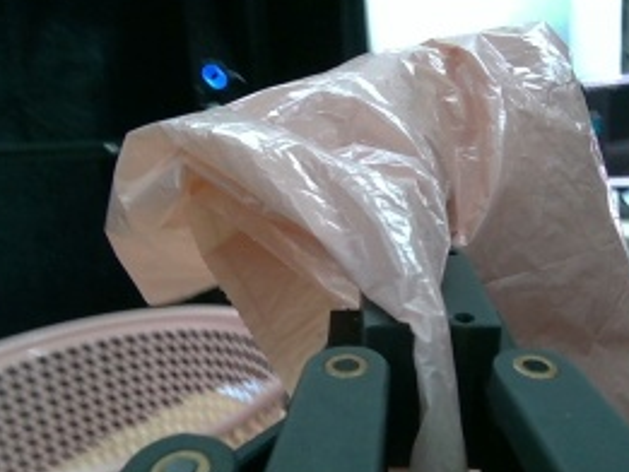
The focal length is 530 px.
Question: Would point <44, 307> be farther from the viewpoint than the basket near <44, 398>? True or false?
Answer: true

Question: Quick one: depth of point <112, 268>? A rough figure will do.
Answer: about 146 cm

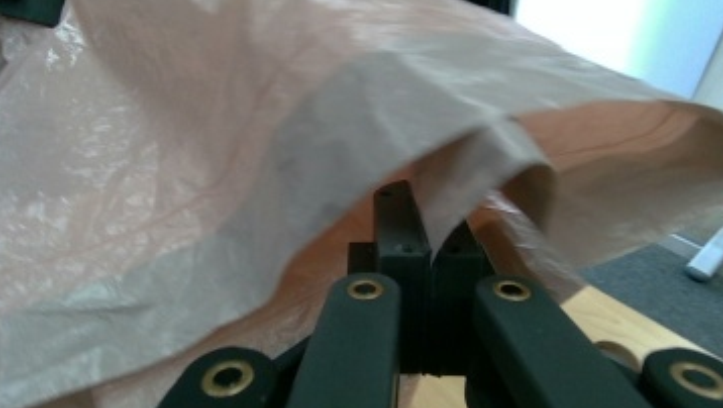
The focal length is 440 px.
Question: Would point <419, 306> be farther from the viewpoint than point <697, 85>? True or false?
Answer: false

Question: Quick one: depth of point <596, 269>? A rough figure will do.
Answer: about 144 cm

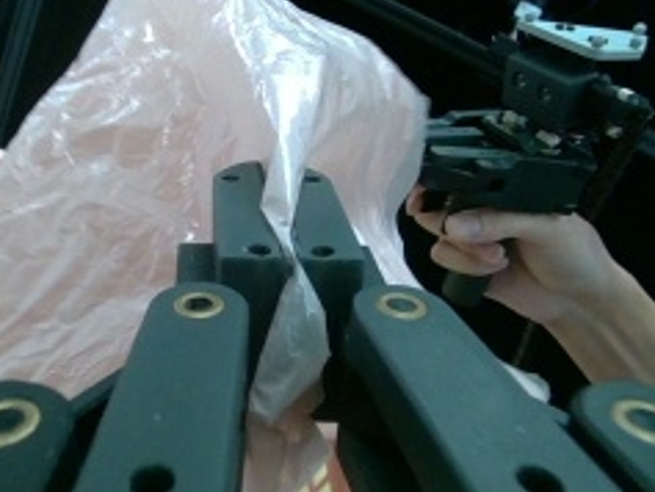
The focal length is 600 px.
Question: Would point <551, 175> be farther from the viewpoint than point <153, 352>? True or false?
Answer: true

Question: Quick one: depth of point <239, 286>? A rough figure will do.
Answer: about 9 cm

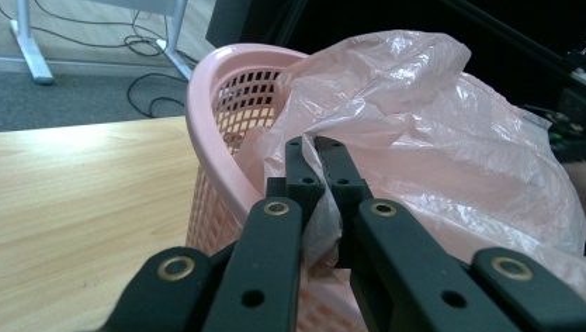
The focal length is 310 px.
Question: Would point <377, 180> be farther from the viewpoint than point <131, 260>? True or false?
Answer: false

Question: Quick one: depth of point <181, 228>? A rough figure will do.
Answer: about 39 cm

